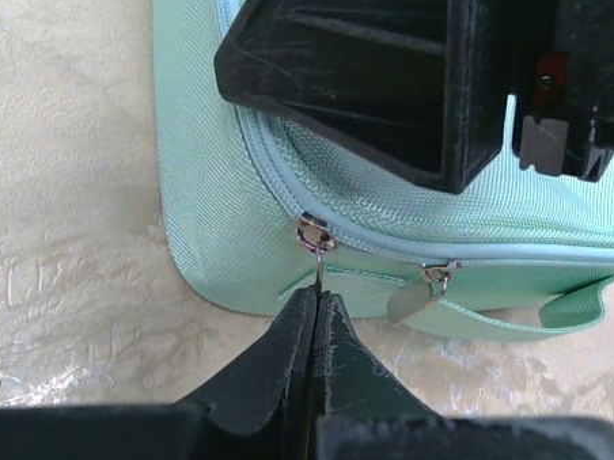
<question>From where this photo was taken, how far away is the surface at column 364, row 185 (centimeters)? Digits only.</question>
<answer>13.8</answer>
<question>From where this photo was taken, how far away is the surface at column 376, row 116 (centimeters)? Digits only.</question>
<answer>10.9</answer>
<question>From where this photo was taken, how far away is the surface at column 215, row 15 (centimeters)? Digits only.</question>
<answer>15.8</answer>
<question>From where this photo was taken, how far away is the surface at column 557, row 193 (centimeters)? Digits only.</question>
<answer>17.2</answer>
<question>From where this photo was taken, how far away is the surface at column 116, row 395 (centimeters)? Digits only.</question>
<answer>18.1</answer>
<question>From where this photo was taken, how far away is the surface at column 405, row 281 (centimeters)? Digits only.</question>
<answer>17.0</answer>
